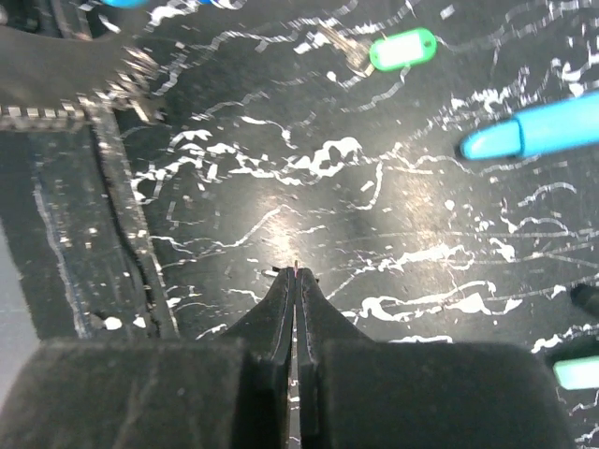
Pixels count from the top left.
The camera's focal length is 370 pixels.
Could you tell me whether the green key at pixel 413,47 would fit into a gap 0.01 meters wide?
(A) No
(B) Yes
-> A
